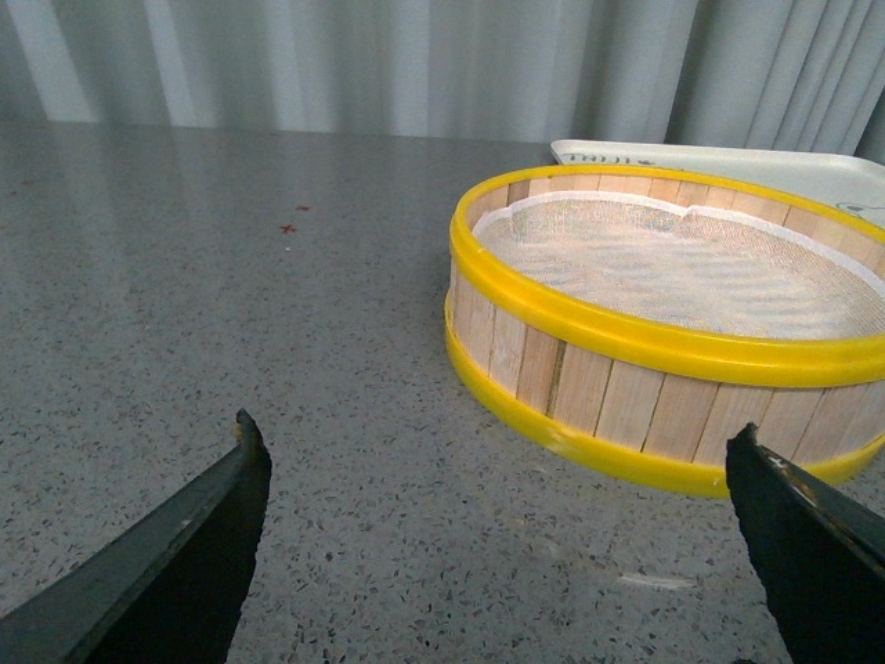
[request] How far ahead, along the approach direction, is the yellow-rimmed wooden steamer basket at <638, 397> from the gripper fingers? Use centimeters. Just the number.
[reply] 8.1
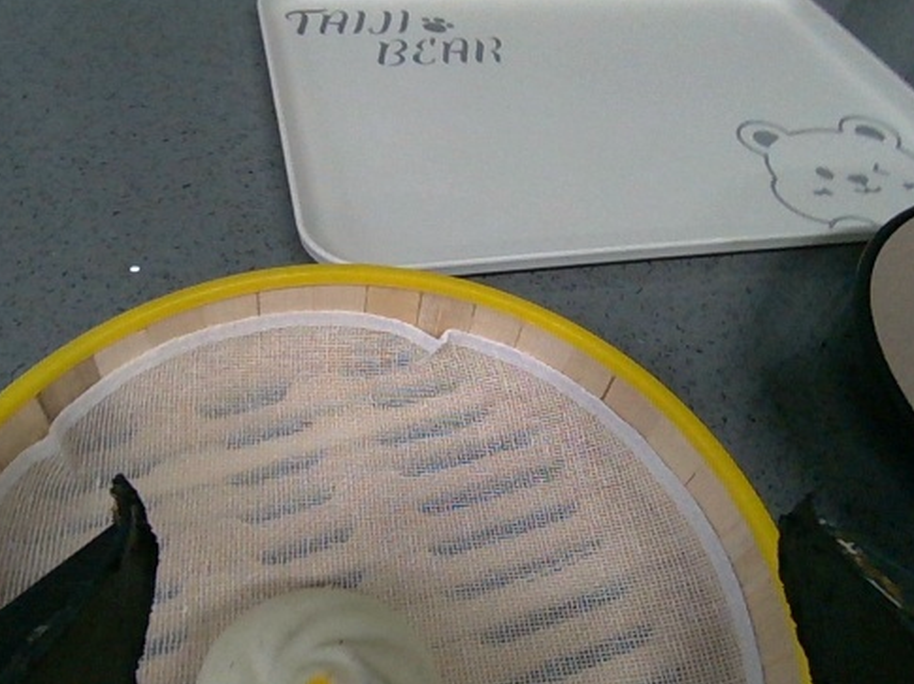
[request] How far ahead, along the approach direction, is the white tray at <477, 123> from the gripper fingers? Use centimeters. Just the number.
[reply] 35.2
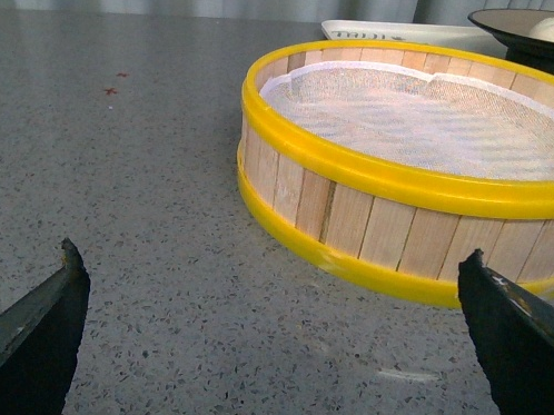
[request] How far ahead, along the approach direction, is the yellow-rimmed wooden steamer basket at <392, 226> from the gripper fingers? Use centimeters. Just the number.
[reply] 8.2
